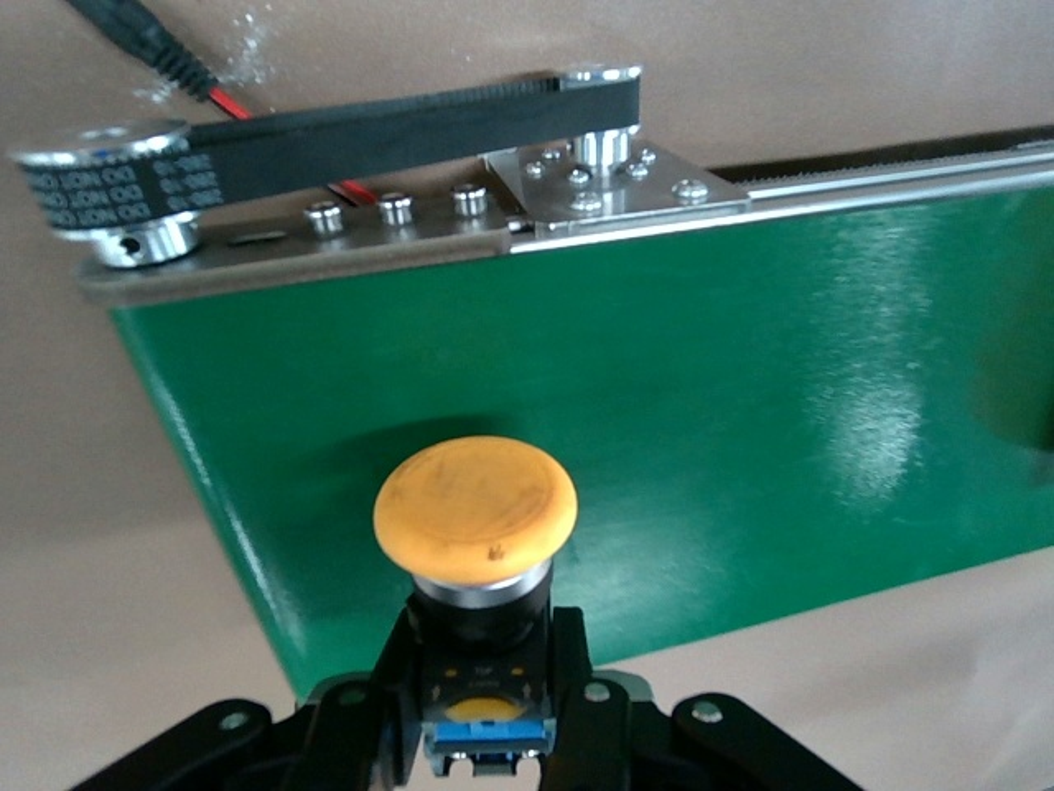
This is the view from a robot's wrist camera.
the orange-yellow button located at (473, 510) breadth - 0.039 metres
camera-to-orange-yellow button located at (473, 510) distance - 0.123 metres
